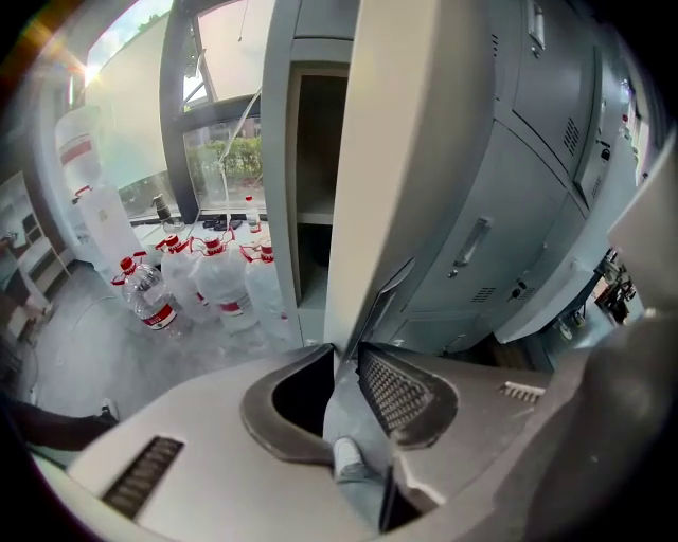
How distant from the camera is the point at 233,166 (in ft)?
2.577

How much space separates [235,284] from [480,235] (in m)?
0.803

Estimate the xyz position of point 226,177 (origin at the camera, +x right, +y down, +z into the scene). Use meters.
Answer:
(-0.729, -0.588, 0.819)

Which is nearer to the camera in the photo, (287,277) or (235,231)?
(287,277)

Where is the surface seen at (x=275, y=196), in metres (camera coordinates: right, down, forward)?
(-0.086, -0.098, 0.198)

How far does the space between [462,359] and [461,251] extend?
2.520 feet

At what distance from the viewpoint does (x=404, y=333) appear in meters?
0.459

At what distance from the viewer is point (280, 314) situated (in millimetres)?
645

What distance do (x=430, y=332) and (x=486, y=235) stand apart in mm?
368

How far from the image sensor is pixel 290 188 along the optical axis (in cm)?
20.3

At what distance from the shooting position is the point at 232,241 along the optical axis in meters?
0.592

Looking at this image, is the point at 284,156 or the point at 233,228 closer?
the point at 284,156

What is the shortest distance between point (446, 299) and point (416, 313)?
0.278 feet

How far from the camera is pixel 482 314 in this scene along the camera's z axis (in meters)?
0.426

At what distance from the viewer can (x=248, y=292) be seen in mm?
633

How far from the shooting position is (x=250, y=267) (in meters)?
0.541

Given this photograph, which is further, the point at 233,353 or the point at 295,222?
the point at 233,353

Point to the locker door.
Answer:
(413, 168)
